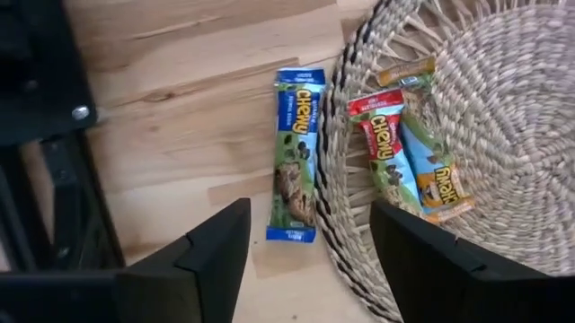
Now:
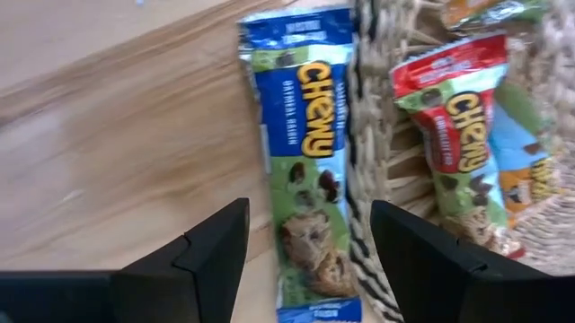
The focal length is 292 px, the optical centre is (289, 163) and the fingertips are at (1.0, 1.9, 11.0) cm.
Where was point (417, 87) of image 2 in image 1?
[360, 111]
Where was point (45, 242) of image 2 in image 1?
[169, 151]
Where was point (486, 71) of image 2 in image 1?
[393, 106]
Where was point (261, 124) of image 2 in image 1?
[277, 115]
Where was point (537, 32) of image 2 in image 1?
[426, 92]
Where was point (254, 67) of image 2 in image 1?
[279, 89]
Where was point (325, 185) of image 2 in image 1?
[300, 148]
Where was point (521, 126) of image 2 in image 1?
[423, 144]
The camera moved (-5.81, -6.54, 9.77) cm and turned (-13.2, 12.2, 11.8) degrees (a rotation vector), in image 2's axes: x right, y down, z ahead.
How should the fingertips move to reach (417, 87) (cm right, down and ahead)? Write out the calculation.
Match in image 1: (360, 111)
Lens distortion: small
Without the rotation = (360, 111) rotated by (13.2, -12.2, -11.8) degrees = (280, 32)
Shift in x = 280 - 417 = -137 px
Pixels from centre = 280 - 289 = -9 px
Depth = (focal length * move right - pixels from centre * move ahead) / shift = (292 * (-5.81) - (-9) * 9.77) / (-137) = (-1696.52 - (-87.93)) / (-137) = -1608.59 / (-137) = 11.7 cm
Right of the camera = (x - centre x) * depth / focal length = (417 - 289) * 11.7 / 292 = 5.1 cm
Down from the camera = (y - centre y) * depth / focal length = (87 - 163) * 11.7 / 292 = -3.0 cm
Offset = (right, down, depth) - fingertips = (5.1, -3.0, 11.7) - (1.0, 1.9, 11.0) = (4.1, -4.9, 0.7) cm
Is that point where the fingertips would close? no
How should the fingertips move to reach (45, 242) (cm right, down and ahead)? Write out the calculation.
Match in image 1: (169, 151)
Lens distortion: small
Without the rotation = (169, 151) rotated by (13.2, -12.2, -11.8) degrees = (76, 112)
Shift in y = 112 - 242 = -130 px
Pixels from centre = 112 - 163 = -51 px
Depth = (focal length * move down - pixels from centre * move ahead) / shift = (292 * (-6.54) - (-51) * 9.77) / (-130) = (-1909.68 - (-498.27)) / (-130) = -1411.41 / (-130) = 10.9 cm
Right of the camera: about -9.3 cm
Down from the camera: about 3.0 cm
Offset = (right, down, depth) - fingertips = (-9.3, 3.0, 10.9) - (1.0, 1.9, 11.0) = (-10.3, 1.1, -0.1) cm
Is that point where the fingertips would close? no
